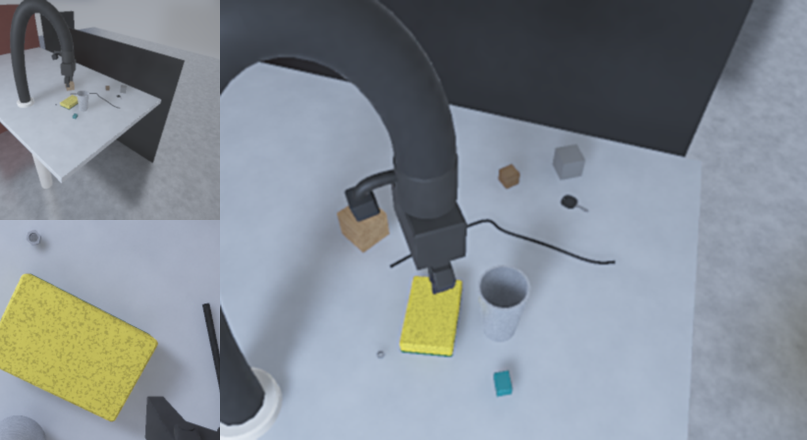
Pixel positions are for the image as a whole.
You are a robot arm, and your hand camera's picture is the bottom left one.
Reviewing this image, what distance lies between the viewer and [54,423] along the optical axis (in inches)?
10.89

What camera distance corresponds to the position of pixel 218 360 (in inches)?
10.86

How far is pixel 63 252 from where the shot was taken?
9.98 inches

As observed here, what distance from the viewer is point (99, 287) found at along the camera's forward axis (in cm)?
26.1

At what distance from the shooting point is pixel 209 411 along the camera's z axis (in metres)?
0.289

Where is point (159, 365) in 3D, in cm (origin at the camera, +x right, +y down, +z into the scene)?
(3.9, 2.8, 27.7)

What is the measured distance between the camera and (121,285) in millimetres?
263

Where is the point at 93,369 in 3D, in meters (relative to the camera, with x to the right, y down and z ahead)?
(-0.012, 0.029, 0.246)

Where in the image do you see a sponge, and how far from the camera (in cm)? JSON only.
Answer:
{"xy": [69, 348], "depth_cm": 24.1}

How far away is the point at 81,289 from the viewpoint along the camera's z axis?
0.852ft

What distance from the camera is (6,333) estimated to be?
0.768ft

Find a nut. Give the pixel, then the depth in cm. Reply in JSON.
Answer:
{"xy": [28, 238], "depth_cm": 24.4}
